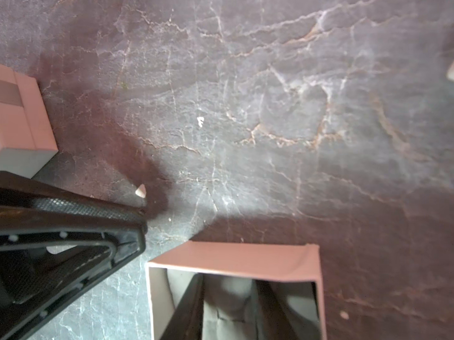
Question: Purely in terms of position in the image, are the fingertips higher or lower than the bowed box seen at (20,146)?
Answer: Lower

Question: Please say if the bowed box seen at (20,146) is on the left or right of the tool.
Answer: Left

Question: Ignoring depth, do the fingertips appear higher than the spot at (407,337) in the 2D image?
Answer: Yes

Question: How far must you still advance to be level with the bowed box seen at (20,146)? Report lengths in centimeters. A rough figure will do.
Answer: 8 centimeters

